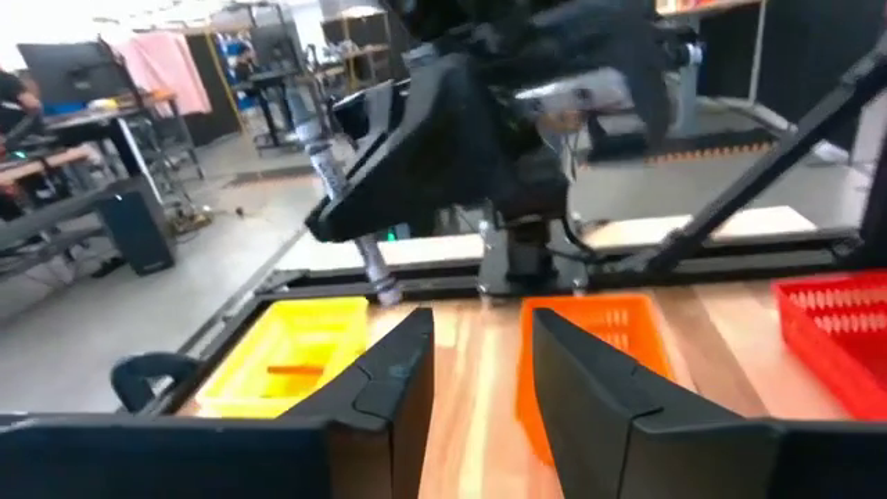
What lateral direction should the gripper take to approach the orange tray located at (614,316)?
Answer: right
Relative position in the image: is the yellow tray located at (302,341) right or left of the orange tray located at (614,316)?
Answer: left
